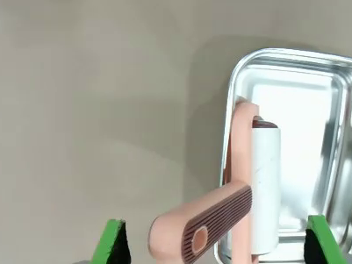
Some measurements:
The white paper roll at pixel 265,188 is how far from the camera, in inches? About 9 in.
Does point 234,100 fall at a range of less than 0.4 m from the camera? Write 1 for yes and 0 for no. 1
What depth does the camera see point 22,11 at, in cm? About 26 cm.
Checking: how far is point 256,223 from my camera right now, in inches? About 9 in.
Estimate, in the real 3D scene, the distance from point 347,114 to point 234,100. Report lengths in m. About 0.12 m.
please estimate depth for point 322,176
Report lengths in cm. About 28 cm.
